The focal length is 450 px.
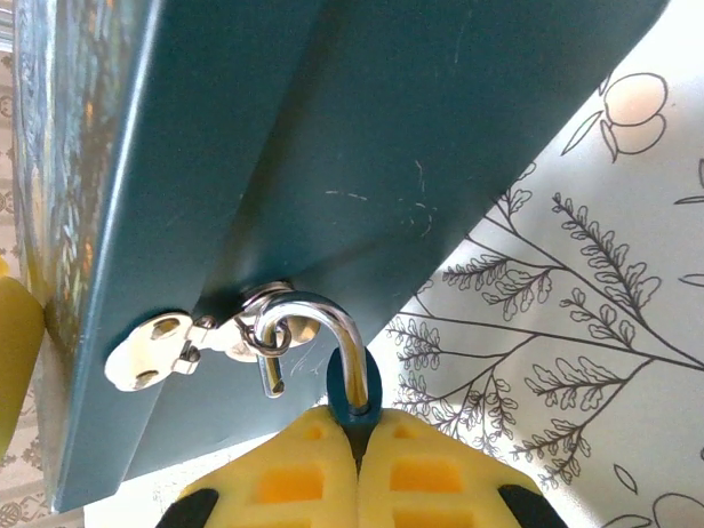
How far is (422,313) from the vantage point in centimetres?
11.3

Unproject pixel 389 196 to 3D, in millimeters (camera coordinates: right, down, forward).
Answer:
(6, -12, 76)

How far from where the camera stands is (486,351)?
9.9 cm

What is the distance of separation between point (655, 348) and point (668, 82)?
4.3 centimetres

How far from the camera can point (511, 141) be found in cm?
8.0

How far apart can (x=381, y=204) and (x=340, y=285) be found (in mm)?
23

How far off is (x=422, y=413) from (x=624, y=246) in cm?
6.3

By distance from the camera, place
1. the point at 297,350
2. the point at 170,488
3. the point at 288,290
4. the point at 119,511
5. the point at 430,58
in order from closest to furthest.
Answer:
the point at 430,58, the point at 288,290, the point at 297,350, the point at 170,488, the point at 119,511

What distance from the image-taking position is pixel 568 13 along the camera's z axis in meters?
0.062

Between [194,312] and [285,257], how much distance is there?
0.058ft

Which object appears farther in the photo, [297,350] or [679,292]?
[297,350]

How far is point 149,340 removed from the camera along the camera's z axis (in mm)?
70

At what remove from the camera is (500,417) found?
9.7 centimetres

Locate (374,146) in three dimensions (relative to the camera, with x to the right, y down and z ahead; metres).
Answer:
(0.003, -0.017, 0.065)

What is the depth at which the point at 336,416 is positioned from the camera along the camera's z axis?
8.4 centimetres

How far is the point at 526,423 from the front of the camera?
9.2 centimetres

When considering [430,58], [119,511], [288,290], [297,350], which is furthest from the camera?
[119,511]

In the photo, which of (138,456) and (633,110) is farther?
(138,456)

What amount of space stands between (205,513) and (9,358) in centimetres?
6.7

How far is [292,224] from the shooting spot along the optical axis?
0.070 m

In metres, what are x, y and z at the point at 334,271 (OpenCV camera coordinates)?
(-0.003, 0.001, 0.087)

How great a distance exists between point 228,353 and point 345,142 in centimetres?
5.1
